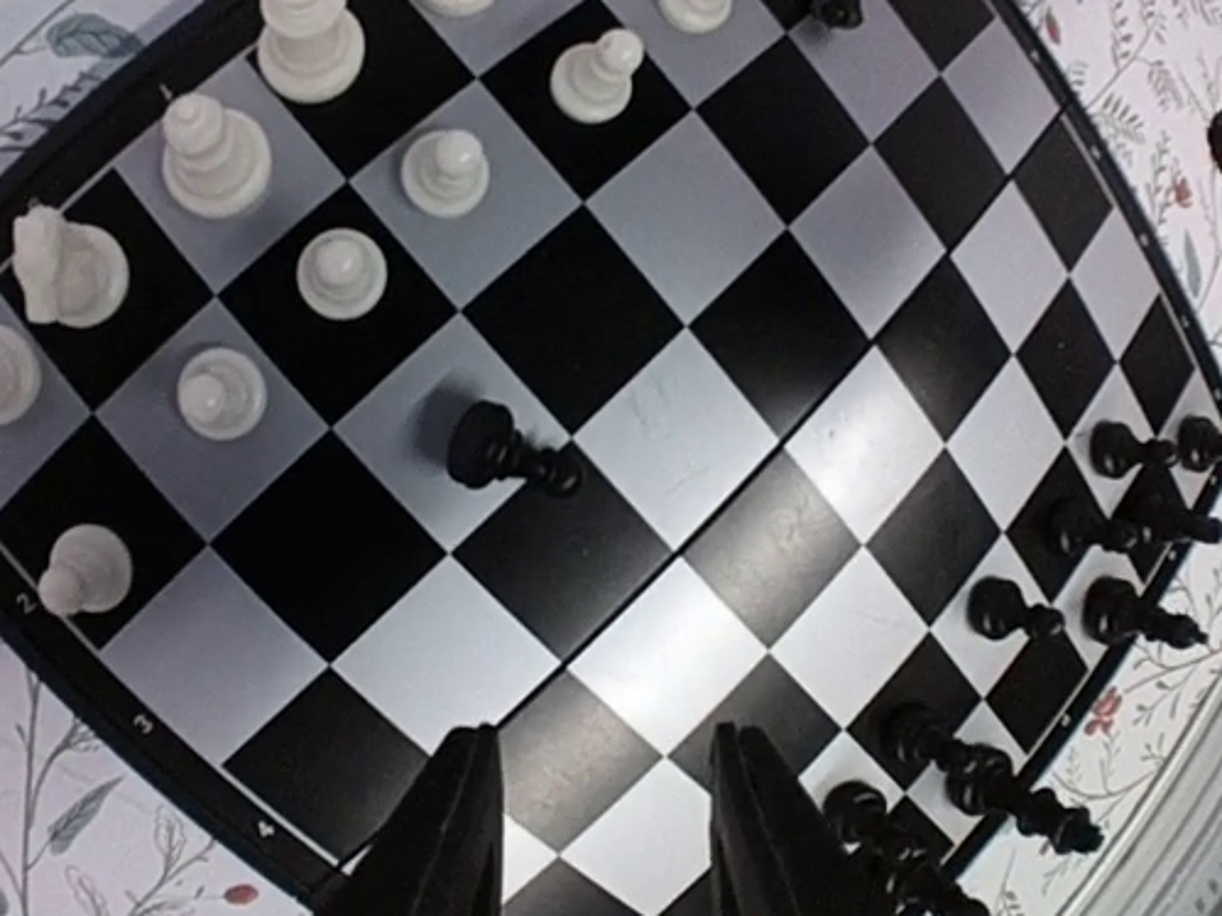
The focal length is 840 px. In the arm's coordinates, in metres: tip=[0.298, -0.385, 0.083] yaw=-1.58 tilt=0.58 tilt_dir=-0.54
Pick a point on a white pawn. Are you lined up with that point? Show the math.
White pawn: pixel (593, 74)
Where the gripper would land: (508, 626)
Offset right in the image ≈ 0.014 m
Offset up in the image ≈ 0.103 m
Image right, in the arm's axes = (cos(yaw), sin(yaw)) = (cos(-1.58), sin(-1.58)) = (-0.009, -1.000)
Image up, in the arm's axes = (-sin(yaw), cos(yaw)) = (1.000, -0.009)
Move = offset right × image right + offset up × image up = 0.014 × (-0.009, -1.000) + 0.103 × (1.000, -0.009) = (0.103, -0.015) m
Goal = tip + move = (0.298, -0.385) + (0.103, -0.015) = (0.401, -0.400) m
Length of the move = √(0.103² + (-0.015)²) = 0.104 m
Lined up (within 0.02 m)? 0.104 ≥ 0.02, so no
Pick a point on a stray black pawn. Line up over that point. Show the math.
Stray black pawn: pixel (491, 449)
Where the gripper would land: (508, 626)
Offset right in the image ≈ -0.004 m
Offset up in the image ≈ 0.036 m
Image right, in the arm's axes = (cos(yaw), sin(yaw)) = (cos(-1.58), sin(-1.58)) = (-0.009, -1.000)
Image up, in the arm's axes = (-sin(yaw), cos(yaw)) = (1.000, -0.009)
Move = offset right × image right + offset up × image up = -0.004 × (-0.009, -1.000) + 0.036 × (1.000, -0.009) = (0.036, 0.004) m
Goal = tip + move = (0.298, -0.385) + (0.036, 0.004) = (0.334, -0.381) m
Length of the move = √(0.036² + 0.004²) = 0.036 m
Already lined up (within 0.02 m)? 0.036 ≥ 0.02, so no
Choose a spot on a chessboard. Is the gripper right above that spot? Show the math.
Chessboard: pixel (826, 302)
Where the gripper would land: (508, 626)
Offset right in the image ≈ 0.068 m
Offset up in the image ≈ 0.064 m
Image right, in the arm's axes = (cos(yaw), sin(yaw)) = (cos(-1.58), sin(-1.58)) = (-0.009, -1.000)
Image up, in the arm's axes = (-sin(yaw), cos(yaw)) = (1.000, -0.009)
Move = offset right × image right + offset up × image up = 0.068 × (-0.009, -1.000) + 0.064 × (1.000, -0.009) = (0.063, -0.069) m
Goal = tip + move = (0.298, -0.385) + (0.063, -0.069) = (0.361, -0.454) m
Length of the move = √(0.063² + (-0.069)²) = 0.093 m
Lined up (within 0.02 m)? 0.093 ≥ 0.02, so no
